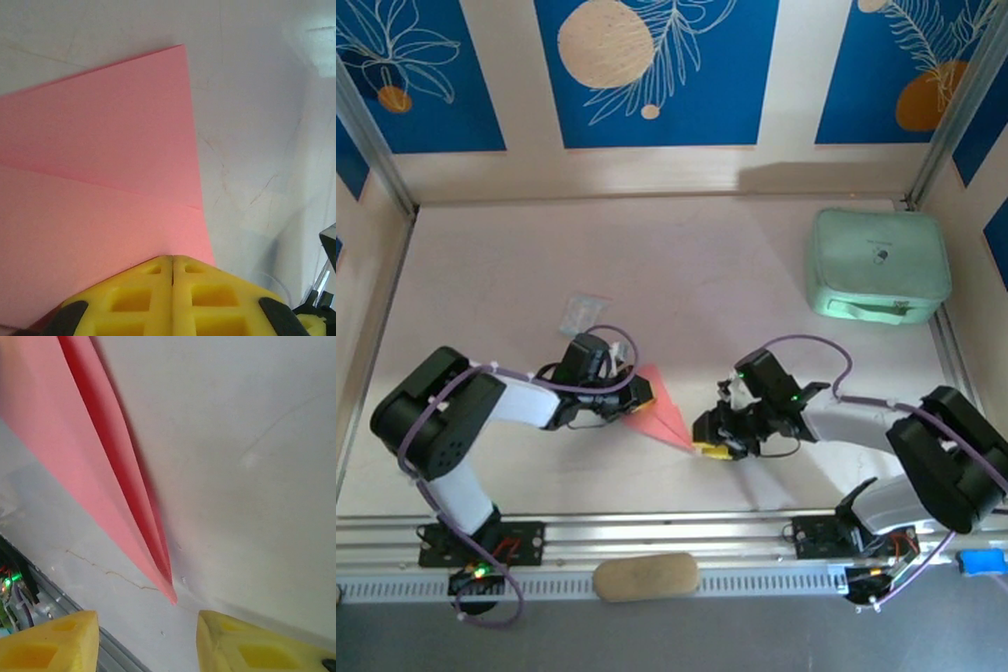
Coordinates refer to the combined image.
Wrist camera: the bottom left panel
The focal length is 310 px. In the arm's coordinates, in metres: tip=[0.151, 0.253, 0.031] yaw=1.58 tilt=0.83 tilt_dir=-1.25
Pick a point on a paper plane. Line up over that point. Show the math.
Paper plane: pixel (91, 460)
Going straight down, the gripper lands at: (195, 584)
Offset right in the image ≈ -0.053 m
Offset up in the image ≈ 0.026 m
Image right, in the arm's axes = (cos(yaw), sin(yaw)) = (cos(1.58), sin(1.58)) = (-0.009, 1.000)
Image up, in the arm's axes = (-sin(yaw), cos(yaw)) = (-1.000, -0.009)
Move = offset right · image right + offset up · image up = -0.053 · (-0.009, 1.000) + 0.026 · (-1.000, -0.009) = (-0.026, -0.053) m
New position = tip + move = (0.151, 0.253) + (-0.026, -0.053) = (0.125, 0.200) m
Length of the move = √((-0.026)² + (-0.053)²) = 0.059 m
Lined up to begin with (within 0.02 m)? 0.059 ≥ 0.02, so no
